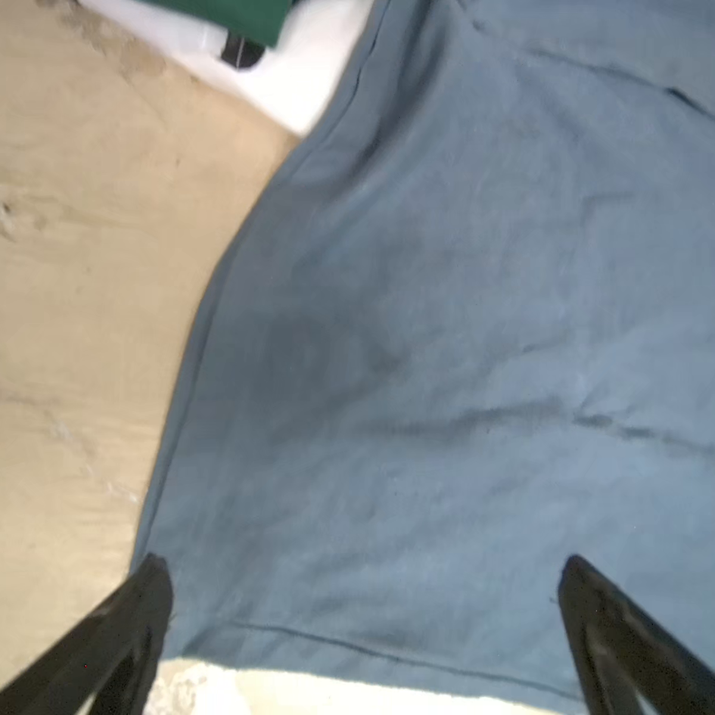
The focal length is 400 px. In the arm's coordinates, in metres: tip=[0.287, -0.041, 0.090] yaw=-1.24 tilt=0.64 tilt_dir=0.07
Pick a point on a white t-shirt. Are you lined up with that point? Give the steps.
White t-shirt: pixel (286, 81)
Spot straight below the gripper: (327, 503)
Offset right in the picture ~ -0.021 m
Offset up in the picture ~ 0.164 m
Picture right, in the arm's axes = (cos(yaw), sin(yaw)) = (cos(-1.24), sin(-1.24)) = (0.325, -0.946)
Picture up, in the arm's axes = (-sin(yaw), cos(yaw)) = (0.946, 0.325)
Move = offset right * picture right + offset up * picture up = -0.021 * (0.325, -0.946) + 0.164 * (0.946, 0.325) = (0.148, 0.073) m
New position = tip + move = (0.287, -0.041) + (0.148, 0.073) = (0.435, 0.032) m
Distance to move = sqrt(0.148**2 + 0.073**2) = 0.165 m
Lined up (within 0.02 m)? 0.165 >= 0.02, so no
